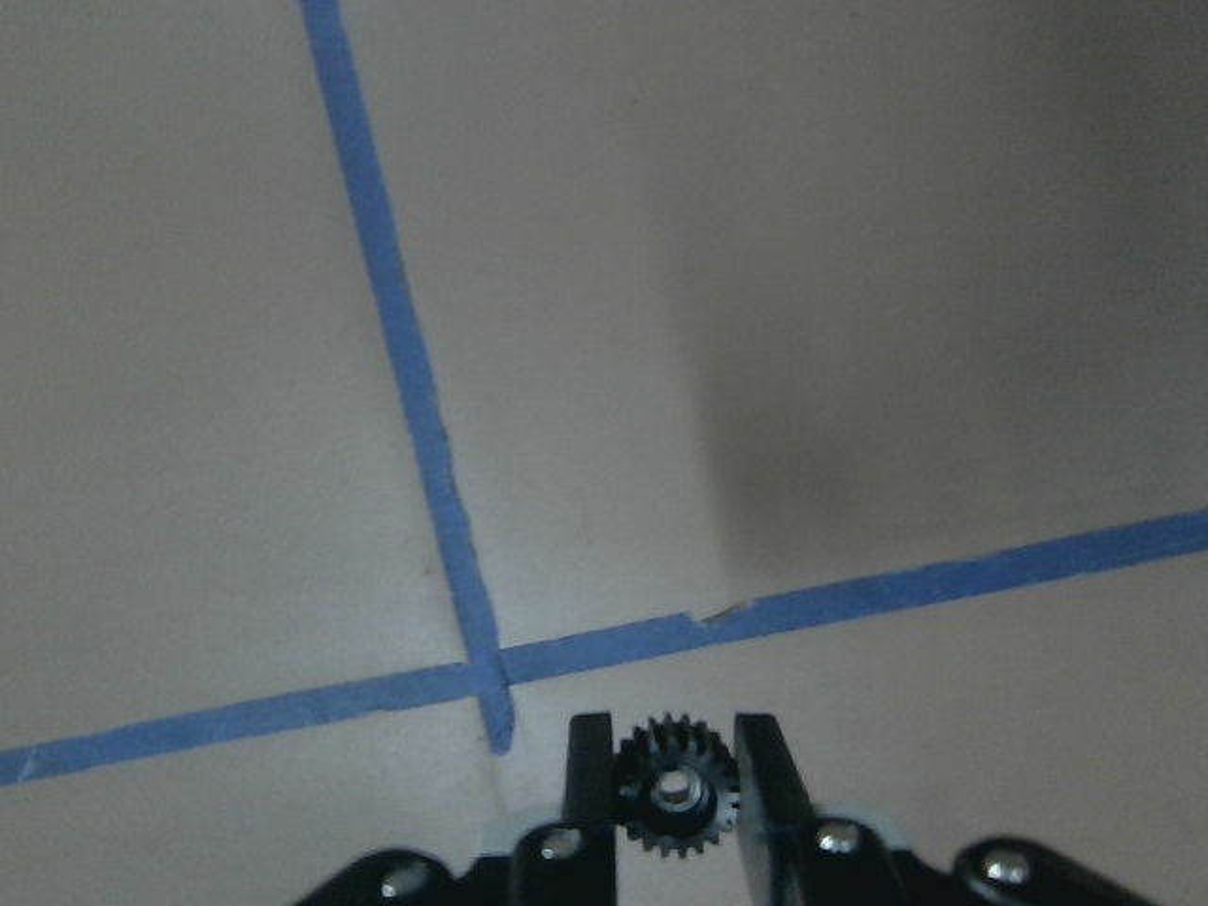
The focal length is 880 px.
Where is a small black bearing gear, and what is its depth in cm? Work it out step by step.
Location: (672, 772)
Opposite edges: (670, 716), (681, 855)
Size in pixels = sqrt((681 - 670)**2 + (855 - 716)**2) = 139 px
True size ~ 2.1 cm
Distance from the camera = focal length * true size / size in pixels = 880 * 2.1 / 139 = 13.3 cm
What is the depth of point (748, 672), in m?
0.22
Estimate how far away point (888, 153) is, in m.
0.21
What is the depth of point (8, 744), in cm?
24.9
